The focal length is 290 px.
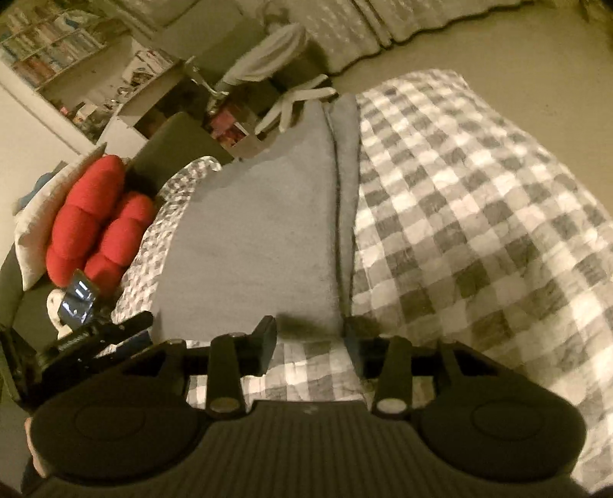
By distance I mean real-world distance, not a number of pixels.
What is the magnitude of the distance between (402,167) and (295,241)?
0.106 metres

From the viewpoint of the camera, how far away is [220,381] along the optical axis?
0.065 meters

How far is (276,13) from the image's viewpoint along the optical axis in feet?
4.101

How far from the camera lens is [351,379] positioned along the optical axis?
148mm

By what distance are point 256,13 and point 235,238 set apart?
168.8cm

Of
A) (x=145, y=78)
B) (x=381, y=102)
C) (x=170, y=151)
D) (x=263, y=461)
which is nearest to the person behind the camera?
(x=263, y=461)

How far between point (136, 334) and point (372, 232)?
263 mm

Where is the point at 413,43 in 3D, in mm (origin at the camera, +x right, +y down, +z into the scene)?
(631, -1249, 1262)

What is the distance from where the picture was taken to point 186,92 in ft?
5.352

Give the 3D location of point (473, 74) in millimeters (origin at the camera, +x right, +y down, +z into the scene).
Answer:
(685, -742, 851)

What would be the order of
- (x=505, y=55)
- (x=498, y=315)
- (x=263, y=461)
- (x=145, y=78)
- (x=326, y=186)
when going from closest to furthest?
1. (x=263, y=461)
2. (x=498, y=315)
3. (x=326, y=186)
4. (x=505, y=55)
5. (x=145, y=78)

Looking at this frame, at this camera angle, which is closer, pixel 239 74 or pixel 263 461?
pixel 263 461

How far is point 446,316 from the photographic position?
0.450ft

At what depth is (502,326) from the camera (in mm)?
115

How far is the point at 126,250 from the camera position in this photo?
1.863 ft

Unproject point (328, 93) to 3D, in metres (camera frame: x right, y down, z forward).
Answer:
(0.108, -0.824, 1.297)

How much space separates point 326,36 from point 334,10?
19.0 cm

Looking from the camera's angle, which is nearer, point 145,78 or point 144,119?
point 144,119

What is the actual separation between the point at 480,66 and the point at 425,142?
3.771 ft

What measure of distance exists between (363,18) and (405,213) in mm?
1720

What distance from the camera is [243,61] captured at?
1136 millimetres

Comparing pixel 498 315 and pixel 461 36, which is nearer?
pixel 498 315

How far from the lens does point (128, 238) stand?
57.2 centimetres
